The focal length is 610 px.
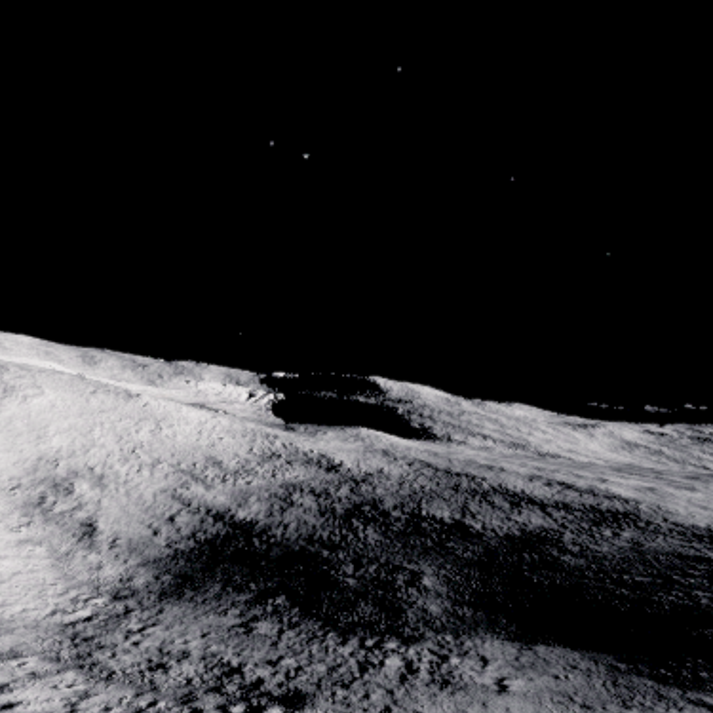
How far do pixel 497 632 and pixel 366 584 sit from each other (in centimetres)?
1393

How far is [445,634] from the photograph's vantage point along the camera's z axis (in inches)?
1376

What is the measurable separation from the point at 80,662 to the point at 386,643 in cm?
1569

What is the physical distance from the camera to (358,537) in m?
61.1

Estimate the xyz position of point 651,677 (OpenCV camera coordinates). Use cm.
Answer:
(1351, 1485, 2516)

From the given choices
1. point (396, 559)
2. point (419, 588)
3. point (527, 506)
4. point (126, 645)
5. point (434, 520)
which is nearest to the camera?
point (126, 645)

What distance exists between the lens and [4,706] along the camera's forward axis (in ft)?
67.8

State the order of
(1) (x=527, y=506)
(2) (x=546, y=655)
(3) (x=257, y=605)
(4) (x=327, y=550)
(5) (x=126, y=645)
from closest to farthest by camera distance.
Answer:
(2) (x=546, y=655) → (5) (x=126, y=645) → (3) (x=257, y=605) → (4) (x=327, y=550) → (1) (x=527, y=506)

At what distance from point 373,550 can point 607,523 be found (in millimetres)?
28784

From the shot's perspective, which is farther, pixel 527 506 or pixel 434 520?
pixel 527 506

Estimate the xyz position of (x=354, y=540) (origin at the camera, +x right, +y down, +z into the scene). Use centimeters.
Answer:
(-6, 1917, 5974)

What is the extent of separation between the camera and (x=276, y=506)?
71175mm

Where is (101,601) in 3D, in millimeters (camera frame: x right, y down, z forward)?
(-18116, 17974, 43095)

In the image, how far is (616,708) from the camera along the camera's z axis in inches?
843

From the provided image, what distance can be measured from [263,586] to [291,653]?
16062 millimetres

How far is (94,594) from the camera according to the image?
4485cm

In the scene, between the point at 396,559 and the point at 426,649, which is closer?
the point at 426,649

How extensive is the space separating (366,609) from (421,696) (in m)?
17.4

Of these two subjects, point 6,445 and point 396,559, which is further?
point 6,445

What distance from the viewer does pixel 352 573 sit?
162 feet

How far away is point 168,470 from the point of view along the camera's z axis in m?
78.2

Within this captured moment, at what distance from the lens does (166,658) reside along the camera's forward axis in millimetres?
29708

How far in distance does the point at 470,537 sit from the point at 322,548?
1533 cm
